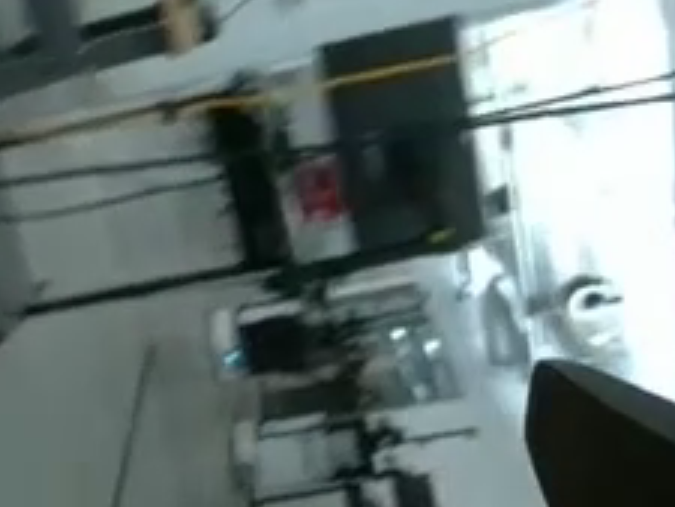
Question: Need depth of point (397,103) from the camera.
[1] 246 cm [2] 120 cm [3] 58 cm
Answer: 1

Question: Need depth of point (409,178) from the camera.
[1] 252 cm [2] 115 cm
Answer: 1

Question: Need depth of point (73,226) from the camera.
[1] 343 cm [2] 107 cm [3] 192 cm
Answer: 1

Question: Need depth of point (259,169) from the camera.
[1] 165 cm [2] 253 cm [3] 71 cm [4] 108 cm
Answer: 2

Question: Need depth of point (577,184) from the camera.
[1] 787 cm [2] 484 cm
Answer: 2

